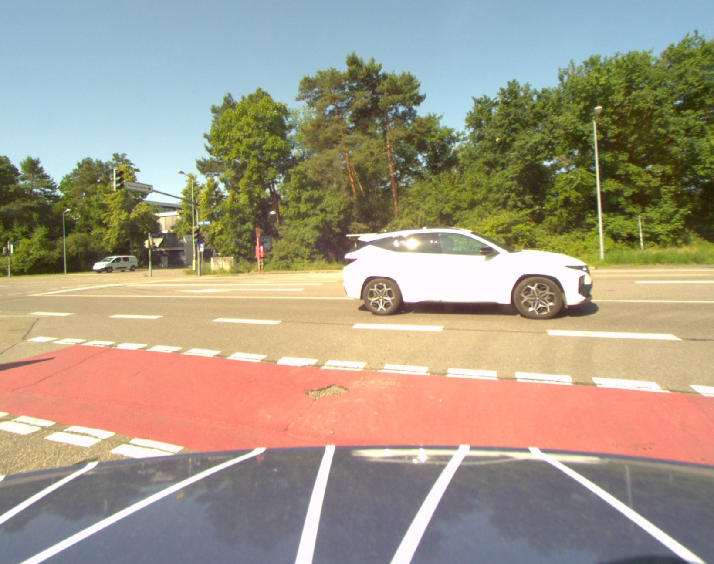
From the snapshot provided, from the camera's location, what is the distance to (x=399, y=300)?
7.44 metres

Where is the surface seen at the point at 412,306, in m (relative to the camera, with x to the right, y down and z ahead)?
(1.12, 0.50, 8.52)

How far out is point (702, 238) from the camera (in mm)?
32003

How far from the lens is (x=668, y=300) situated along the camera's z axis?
8.32m

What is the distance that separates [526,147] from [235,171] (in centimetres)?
2453

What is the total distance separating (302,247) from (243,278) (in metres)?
10.1

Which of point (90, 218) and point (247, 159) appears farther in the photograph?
point (90, 218)

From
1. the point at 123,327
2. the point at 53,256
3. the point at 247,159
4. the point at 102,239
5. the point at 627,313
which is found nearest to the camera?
the point at 627,313

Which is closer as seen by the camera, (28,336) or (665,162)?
(28,336)

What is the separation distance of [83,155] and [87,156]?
635mm

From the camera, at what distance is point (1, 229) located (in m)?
42.8

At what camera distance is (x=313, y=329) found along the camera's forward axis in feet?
24.1

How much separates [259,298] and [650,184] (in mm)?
27283

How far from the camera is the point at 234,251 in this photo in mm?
32741

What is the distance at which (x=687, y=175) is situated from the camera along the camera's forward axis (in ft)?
89.2

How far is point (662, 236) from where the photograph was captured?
27.0m

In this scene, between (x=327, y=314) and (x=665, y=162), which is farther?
(x=665, y=162)

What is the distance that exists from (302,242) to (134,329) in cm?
2314

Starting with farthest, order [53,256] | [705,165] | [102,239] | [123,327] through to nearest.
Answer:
[102,239] → [53,256] → [705,165] → [123,327]

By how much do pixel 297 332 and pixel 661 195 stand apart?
105ft

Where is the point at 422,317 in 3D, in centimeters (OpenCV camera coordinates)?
(112, 61, 725)

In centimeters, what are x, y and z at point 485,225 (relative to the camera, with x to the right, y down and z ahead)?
(800, -365, 2549)

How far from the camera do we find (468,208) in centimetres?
2984
